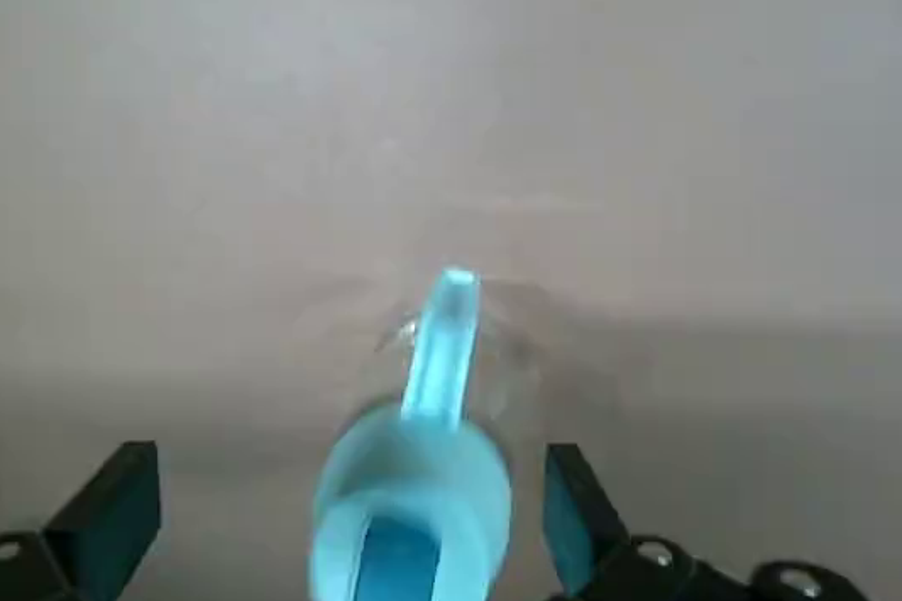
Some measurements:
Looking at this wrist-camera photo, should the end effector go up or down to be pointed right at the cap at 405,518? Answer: Shift down.
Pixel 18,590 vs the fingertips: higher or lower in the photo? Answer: In the photo, pixel 18,590 appears lower than the fingertips.
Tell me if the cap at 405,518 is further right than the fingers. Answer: Yes
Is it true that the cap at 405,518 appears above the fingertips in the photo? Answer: No.
